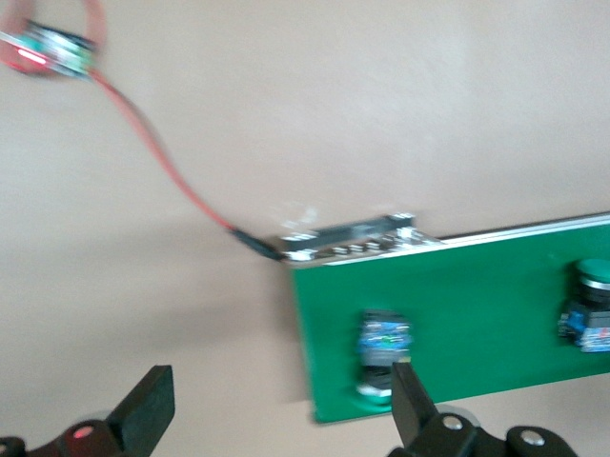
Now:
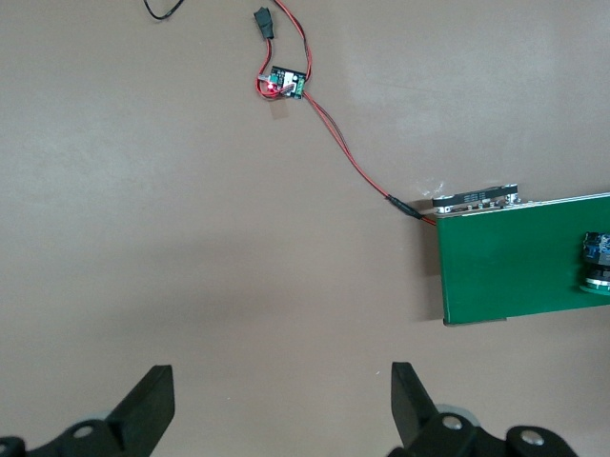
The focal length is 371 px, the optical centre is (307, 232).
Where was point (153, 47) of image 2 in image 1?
out of view
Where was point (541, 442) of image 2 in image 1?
on the gripper
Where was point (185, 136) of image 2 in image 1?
out of view
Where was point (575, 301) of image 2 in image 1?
[490, 384]
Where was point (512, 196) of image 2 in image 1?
[404, 231]
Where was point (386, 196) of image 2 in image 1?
[225, 227]
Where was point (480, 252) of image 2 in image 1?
[356, 319]
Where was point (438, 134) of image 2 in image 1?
[303, 138]
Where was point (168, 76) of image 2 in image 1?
out of view
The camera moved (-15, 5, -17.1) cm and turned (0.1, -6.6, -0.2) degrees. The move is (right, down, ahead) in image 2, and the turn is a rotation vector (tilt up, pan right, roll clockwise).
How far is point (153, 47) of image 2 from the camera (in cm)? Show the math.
Match in image 1: out of view, so can't triangulate
Depth by eye ≈ 51.5 cm
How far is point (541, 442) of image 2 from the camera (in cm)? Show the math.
Match in image 1: it moves with the camera, so can't triangulate
Depth by eye ≈ 9.2 cm
